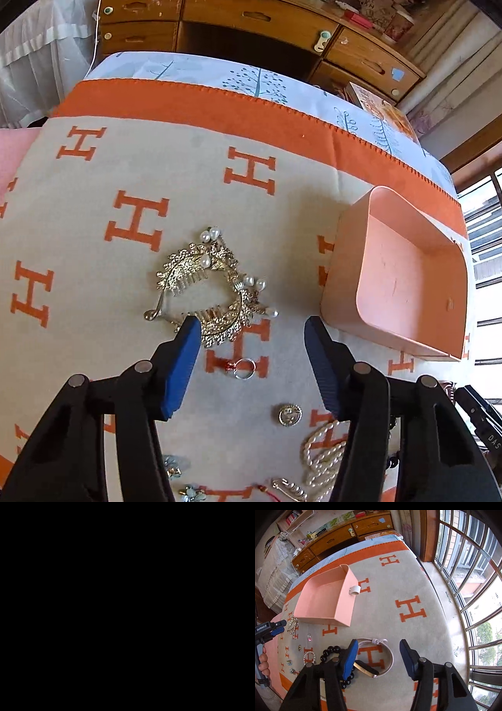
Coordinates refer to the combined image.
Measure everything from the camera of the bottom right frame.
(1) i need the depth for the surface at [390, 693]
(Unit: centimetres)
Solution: 11.8 centimetres
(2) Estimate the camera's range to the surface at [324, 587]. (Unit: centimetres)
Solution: 24.1 centimetres
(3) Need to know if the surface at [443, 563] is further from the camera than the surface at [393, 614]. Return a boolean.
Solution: true
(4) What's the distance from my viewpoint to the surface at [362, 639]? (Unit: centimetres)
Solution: 16.0 centimetres
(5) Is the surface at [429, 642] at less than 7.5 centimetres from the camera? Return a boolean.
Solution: false
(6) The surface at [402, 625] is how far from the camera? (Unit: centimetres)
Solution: 15.5 centimetres
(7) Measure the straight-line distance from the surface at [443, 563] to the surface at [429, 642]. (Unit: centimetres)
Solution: 66.6 centimetres
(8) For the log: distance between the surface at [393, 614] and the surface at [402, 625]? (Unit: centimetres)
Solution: 2.5 centimetres
